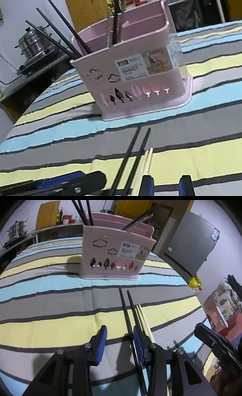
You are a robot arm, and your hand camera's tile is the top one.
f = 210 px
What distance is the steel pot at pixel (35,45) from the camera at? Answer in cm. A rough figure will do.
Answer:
I'd say 141 cm.
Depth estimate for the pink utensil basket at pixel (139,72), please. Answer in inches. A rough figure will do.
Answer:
Depth: 11 in.
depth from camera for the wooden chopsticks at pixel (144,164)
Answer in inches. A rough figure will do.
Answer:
Around 9 in.
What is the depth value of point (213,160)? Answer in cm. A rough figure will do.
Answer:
It's 18 cm away.
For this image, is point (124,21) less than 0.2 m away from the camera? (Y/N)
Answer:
N
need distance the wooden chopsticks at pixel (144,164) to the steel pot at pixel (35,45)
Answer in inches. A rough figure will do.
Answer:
~56 in
